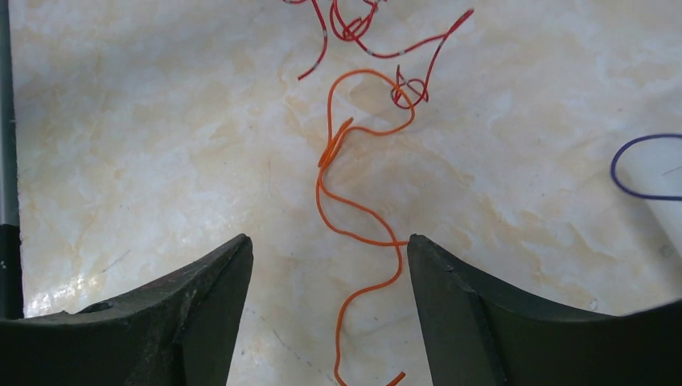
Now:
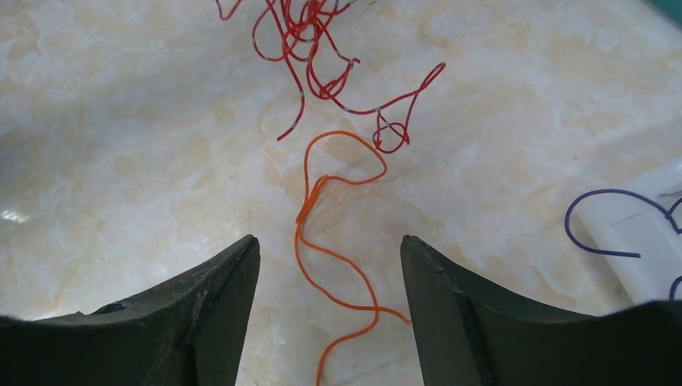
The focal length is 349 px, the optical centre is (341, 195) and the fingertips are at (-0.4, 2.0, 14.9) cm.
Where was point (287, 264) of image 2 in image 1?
[308, 215]
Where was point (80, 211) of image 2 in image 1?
[99, 159]
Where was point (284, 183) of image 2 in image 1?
[305, 134]
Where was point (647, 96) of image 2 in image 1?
out of view
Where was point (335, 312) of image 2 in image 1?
[356, 262]
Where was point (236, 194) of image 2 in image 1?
[255, 144]
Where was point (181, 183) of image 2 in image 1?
[199, 132]
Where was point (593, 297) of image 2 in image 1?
[633, 257]
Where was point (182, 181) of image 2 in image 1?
[200, 130]
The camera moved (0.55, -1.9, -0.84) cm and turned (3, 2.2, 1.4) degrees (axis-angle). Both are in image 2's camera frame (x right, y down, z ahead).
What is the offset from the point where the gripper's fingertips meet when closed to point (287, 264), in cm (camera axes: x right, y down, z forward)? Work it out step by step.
Same point in image 1: (308, 215)
Lens distortion: small
Without the rotation = (308, 215) rotated by (-3, -2.2, -1.4) degrees = (295, 235)
Disparity in y = 235 − 264 = -29 px
Pixels from centre = 235 − 195 = 40 px
Depth = (focal length × move down − pixels from centre × move ahead) ÷ disparity = (349 × (-1.9) − 40 × (-0.84)) ÷ (-29) = (-663.1 − (-33.6)) ÷ (-29) = -629.5 ÷ (-29) = 21.7 cm
Right of the camera = (x − centre x) × depth ÷ focal length = (287 − 341) × 21.7 ÷ 349 = -3.4 cm
Down from the camera = (y − centre y) × depth ÷ focal length = (264 − 195) × 21.7 ÷ 349 = 4.3 cm
From the fingertips = (right, down, depth) − fingertips = (-3.4, 4.3, 21.7) − (-0.4, 2.0, 14.9) = (-3.0, 2.3, 6.8) cm
Is that point where the fingertips would close? no
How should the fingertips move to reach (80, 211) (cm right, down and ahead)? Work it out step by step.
Same point in image 1: (99, 159)
Lens distortion: small
Without the rotation = (99, 159) rotated by (-3, -2.2, -1.4) degrees = (79, 183)
Disparity in y = 183 − 211 = -28 px
Pixels from centre = 183 − 195 = -12 px
Depth = (focal length × move down − pixels from centre × move ahead) ÷ disparity = (349 × (-1.9) − (-12) × (-0.84)) ÷ (-28) = (-663.1 − 10.08) ÷ (-28) = -673.18 ÷ (-28) = 24.0 cm
Right of the camera ≈ -18.2 cm
Down from the camera ≈ 1.1 cm
From the fingertips = (right, down, depth) − fingertips = (-18.2, 1.1, 24.0) − (-0.4, 2.0, 14.9) = (-17.8, -0.9, 9.1) cm
Is that point where the fingertips would close? no
